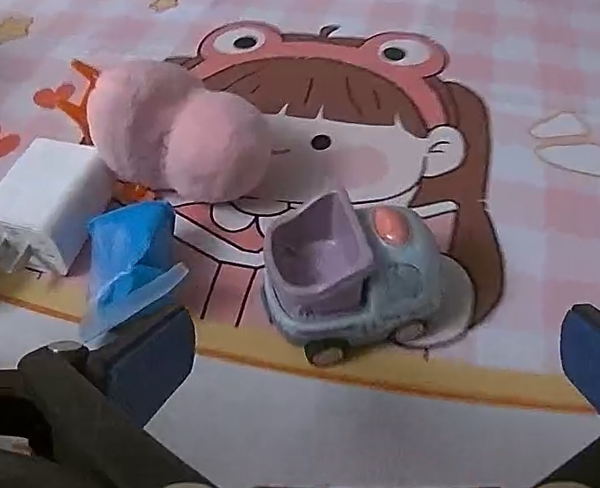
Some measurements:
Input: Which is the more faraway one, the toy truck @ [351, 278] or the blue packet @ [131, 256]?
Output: blue packet
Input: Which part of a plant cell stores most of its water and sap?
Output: The central vacuole
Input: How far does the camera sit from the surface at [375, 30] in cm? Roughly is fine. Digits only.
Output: 36
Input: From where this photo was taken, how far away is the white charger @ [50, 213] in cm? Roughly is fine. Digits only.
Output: 24
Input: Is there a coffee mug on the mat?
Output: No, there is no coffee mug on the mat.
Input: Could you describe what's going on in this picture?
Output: A few small items, including a toy truck, a soft pink object, a white plug-in adapter and something blue, rest on a mat printed with a cartoon girl. The dark jaws of a gripper reach in from the bottom corners. The mat also has a pink checked pattern.
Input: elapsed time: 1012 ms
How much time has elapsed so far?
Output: The elapsed time is 1012 ms.
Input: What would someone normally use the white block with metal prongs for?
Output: It is normally plugged into a wall socket to charge electronic devices.
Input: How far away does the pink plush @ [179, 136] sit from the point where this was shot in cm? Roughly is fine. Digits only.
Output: 24
